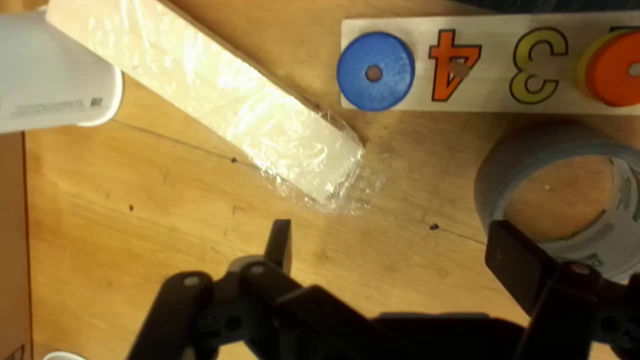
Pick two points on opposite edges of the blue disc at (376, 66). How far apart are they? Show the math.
True size ≈ 3.8 cm
Endpoints: (376, 32), (376, 111)
Apparent size = 111 − 32 = 79 px
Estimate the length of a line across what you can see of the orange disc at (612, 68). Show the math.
True size ≈ 3.2 cm
Endpoints: (612, 38), (612, 105)
Apparent size = 105 − 38 = 67 px
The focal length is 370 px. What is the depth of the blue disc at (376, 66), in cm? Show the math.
Depth = focal length × true size ÷ apparent size = 370 × 3.8 ÷ 79 = 17.8 cm
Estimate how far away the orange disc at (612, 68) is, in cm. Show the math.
Depth = focal length × true size ÷ apparent size = 370 × 3.2 ÷ 67 = 17.7 cm
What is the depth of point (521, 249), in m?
0.134
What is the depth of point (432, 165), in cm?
25.0
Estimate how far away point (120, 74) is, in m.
0.273
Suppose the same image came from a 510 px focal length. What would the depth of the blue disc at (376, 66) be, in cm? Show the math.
Depth = focal length × true size ÷ apparent size = 510 × 3.8 ÷ 79 = 24.5 cm
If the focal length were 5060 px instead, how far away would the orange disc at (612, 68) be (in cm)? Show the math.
Depth = focal length × true size ÷ apparent size = 5060 × 3.2 ÷ 67 = 241.7 cm
